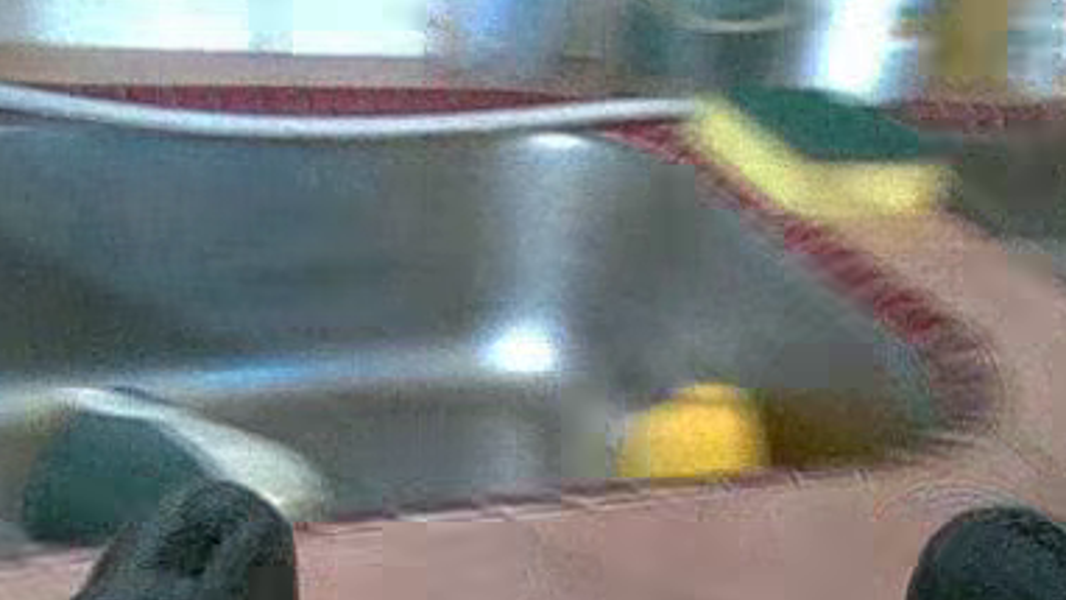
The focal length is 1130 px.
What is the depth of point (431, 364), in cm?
58.4
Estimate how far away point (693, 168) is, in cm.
49.8
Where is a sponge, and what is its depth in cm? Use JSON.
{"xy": [830, 157], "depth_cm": 44.4}
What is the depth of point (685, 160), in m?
0.505
